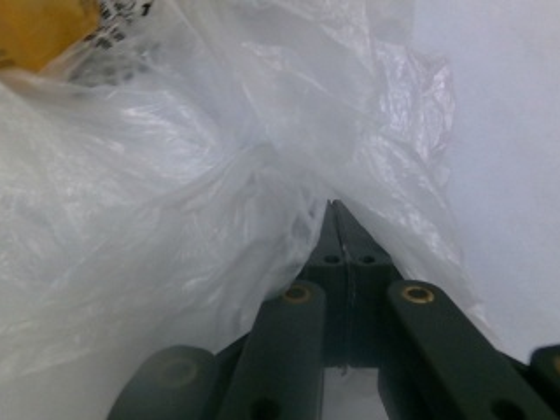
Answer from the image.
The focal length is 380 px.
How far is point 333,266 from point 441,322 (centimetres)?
The distance is about 2.5 cm.
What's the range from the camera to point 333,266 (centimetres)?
7.9 cm, roughly.
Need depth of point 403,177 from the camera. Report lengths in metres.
Estimated at 0.121 m.
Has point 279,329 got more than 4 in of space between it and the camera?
no
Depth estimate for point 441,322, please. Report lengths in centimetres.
Approximately 6.1 cm.
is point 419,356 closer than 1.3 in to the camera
no
